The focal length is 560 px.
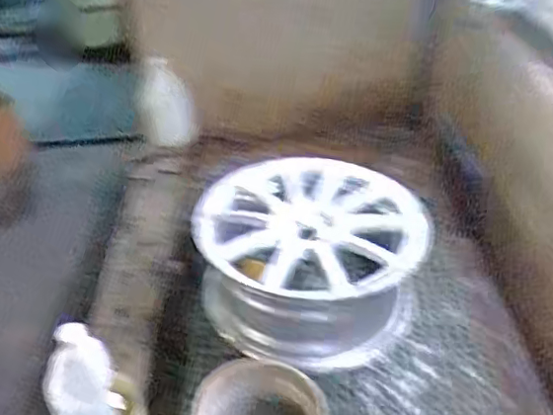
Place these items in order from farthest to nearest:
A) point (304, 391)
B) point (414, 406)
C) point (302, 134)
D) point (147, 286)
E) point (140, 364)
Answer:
point (302, 134)
point (147, 286)
point (140, 364)
point (414, 406)
point (304, 391)

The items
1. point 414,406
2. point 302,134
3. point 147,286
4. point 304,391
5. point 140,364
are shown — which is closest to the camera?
point 304,391

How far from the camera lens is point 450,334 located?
4.058 ft

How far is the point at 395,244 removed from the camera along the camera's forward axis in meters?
1.205

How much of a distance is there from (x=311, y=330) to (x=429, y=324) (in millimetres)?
350

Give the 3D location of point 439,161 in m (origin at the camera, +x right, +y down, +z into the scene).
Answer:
(0.535, -0.151, 1.864)

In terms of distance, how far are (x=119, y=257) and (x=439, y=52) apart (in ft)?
3.533

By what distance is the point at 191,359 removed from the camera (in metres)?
1.257

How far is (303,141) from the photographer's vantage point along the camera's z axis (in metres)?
2.349

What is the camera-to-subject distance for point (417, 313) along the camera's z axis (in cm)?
132.5

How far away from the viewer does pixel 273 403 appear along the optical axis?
0.923 meters

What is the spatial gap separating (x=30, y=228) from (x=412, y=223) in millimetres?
1243

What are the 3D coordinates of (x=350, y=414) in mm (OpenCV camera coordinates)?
(138, 389, 1056)

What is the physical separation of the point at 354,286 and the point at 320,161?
0.516 metres

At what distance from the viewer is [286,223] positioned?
127.7cm

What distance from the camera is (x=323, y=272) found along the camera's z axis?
1216mm

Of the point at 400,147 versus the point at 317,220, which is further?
the point at 400,147

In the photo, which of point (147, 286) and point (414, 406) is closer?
point (414, 406)

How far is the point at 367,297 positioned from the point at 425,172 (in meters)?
1.006

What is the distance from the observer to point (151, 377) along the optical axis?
1.241 meters

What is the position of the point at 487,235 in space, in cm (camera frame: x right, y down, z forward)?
(49.2, 6.6, 133.5)

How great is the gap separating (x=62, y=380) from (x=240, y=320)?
384mm

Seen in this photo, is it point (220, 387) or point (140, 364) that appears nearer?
point (220, 387)
